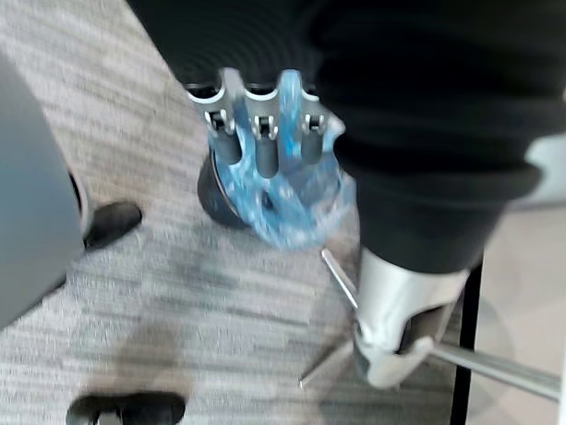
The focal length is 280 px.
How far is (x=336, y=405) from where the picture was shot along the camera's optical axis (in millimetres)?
700

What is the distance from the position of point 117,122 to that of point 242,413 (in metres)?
0.65

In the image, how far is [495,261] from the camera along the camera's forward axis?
85.6 centimetres

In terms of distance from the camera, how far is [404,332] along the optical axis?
6.6 centimetres

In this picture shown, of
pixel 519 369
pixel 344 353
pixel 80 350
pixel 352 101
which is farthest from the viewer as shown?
pixel 344 353

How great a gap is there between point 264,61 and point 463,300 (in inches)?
42.47

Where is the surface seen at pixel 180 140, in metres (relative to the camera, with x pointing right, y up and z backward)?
(-0.211, 0.149, -0.600)

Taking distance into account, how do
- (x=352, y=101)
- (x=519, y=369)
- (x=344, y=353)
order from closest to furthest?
1. (x=352, y=101)
2. (x=519, y=369)
3. (x=344, y=353)

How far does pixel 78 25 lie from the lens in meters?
0.54

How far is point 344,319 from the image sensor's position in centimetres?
74.2

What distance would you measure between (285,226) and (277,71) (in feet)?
1.04

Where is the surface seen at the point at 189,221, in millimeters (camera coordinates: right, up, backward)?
(-192, -18, -593)

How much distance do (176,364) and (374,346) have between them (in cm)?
59.7

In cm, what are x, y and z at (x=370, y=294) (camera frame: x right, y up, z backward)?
(2.1, -2.0, -6.6)

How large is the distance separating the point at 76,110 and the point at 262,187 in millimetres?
402

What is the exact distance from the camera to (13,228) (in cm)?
15.2

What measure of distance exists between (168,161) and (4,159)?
465 mm

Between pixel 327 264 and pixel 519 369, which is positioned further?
pixel 327 264

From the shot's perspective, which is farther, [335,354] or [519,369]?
[335,354]

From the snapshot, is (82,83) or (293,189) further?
(82,83)

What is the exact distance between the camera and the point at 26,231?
0.16m

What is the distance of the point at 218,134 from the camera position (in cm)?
15.3

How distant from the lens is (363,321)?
0.240 ft
